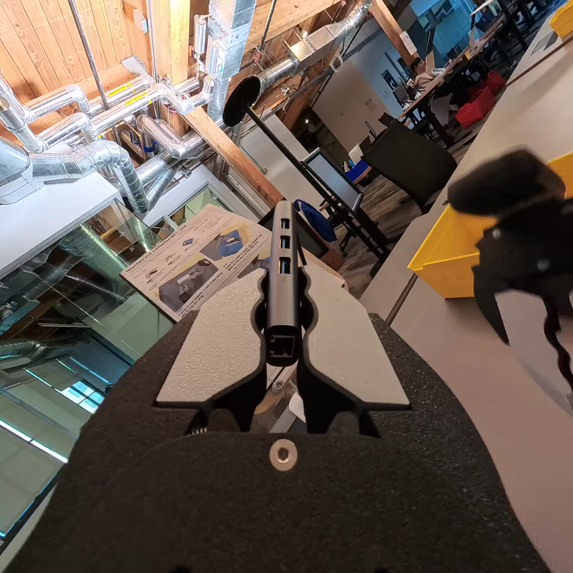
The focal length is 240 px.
[request] Compare the spot at pixel x=418, y=100 with the spot at pixel x=544, y=89: which one is closer to the camera?
[reply] In the comparison between the spot at pixel x=418, y=100 and the spot at pixel x=544, y=89, the closer to the camera is the spot at pixel x=544, y=89.
[request] Does the spot at pixel x=358, y=270 appear deeper in the image than the spot at pixel x=47, y=308?
[reply] No
[request] Quick one: depth of the spot at pixel x=9, y=369 in feet? No need to be exact.
[reply] The distance from the camera to the spot at pixel x=9, y=369 is 16 ft.
[request] Find the distance between the spot at pixel x=47, y=177 and the camera. Report lengths in feet. No need to be exact.
[reply] The camera is separated from the spot at pixel x=47, y=177 by 7 ft.
[request] Kindly provide the distance between the spot at pixel x=358, y=270 and the spot at pixel x=109, y=452. Report lengths in feet. No need to be exact.
[reply] The distance of the spot at pixel x=358, y=270 from the spot at pixel x=109, y=452 is about 10 ft.
[request] distance the spot at pixel x=544, y=89 and the spot at pixel x=9, y=369
Report lengths in feet. No need to be exact.
[reply] The estimated distance from the spot at pixel x=9, y=369 to the spot at pixel x=544, y=89 is 26 ft.
